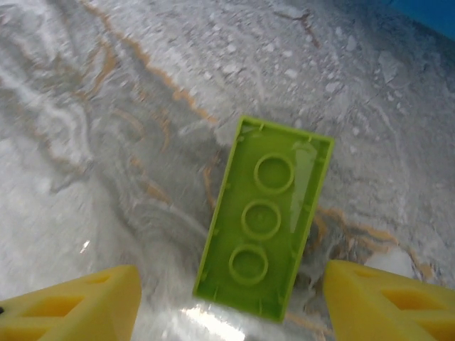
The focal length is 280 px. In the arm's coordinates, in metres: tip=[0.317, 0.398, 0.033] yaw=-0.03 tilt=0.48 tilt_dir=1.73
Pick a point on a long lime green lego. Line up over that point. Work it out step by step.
Long lime green lego: pixel (264, 217)
Going straight down, the gripper lands at: (232, 274)
Offset right in the image ~ 0.012 m
Offset up in the image ~ 0.020 m
Image right, in the arm's axes = (cos(yaw), sin(yaw)) = (cos(-0.03), sin(-0.03)) = (1.000, -0.030)
Image up, in the arm's axes = (-sin(yaw), cos(yaw)) = (0.030, 1.000)
Move = offset right * image right + offset up * image up = 0.012 * (1.000, -0.030) + 0.020 * (0.030, 1.000) = (0.013, 0.020) m
Target = tip + move = (0.317, 0.398) + (0.013, 0.020) = (0.330, 0.418) m
Distance to move = sqrt(0.013**2 + 0.020**2) = 0.024 m
Already lined up (within 0.02 m)? 0.024 >= 0.02, so no
